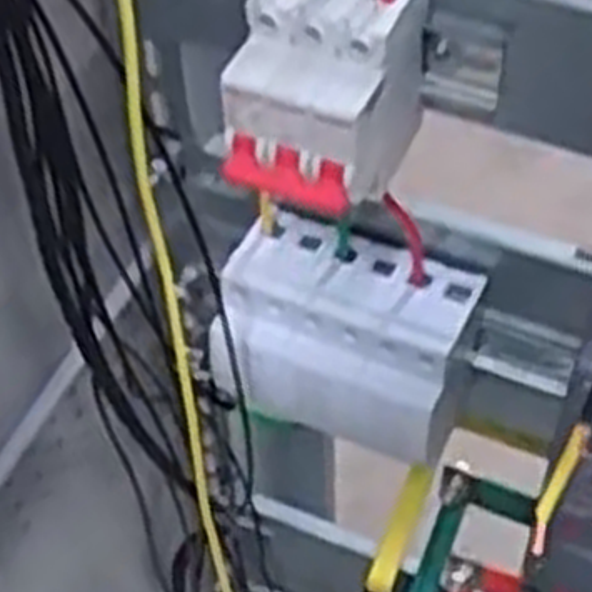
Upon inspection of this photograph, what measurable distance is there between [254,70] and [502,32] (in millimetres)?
94

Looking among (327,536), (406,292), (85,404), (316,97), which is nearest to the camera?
(316,97)

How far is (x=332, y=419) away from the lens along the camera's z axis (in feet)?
2.024

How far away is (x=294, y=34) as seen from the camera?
0.477 m

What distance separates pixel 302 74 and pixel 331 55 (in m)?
0.012

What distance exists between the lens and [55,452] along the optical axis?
0.673m

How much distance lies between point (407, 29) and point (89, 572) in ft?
1.521

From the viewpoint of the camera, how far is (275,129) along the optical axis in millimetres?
487

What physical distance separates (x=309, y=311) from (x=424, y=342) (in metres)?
0.054

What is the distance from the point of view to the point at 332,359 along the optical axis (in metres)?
0.591

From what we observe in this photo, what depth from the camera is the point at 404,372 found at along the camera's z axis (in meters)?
0.579

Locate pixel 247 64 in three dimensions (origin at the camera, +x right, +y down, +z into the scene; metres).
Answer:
(-0.017, -0.082, 0.481)

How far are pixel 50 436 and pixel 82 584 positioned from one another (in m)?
0.195

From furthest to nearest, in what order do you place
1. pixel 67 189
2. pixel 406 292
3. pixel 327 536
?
1. pixel 327 536
2. pixel 406 292
3. pixel 67 189

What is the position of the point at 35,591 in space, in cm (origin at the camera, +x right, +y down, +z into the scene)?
(-15.6, 17.7, 79.0)

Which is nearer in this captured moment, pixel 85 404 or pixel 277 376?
pixel 277 376

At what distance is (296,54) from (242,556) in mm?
506

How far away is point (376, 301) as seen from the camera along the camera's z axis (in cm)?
58.6

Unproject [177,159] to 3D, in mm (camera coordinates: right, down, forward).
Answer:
(-56, -64, 633)

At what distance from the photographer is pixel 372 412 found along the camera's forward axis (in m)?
0.596

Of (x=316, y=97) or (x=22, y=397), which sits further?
(x=22, y=397)

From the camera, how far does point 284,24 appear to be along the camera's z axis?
0.477 m

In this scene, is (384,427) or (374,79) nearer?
(374,79)
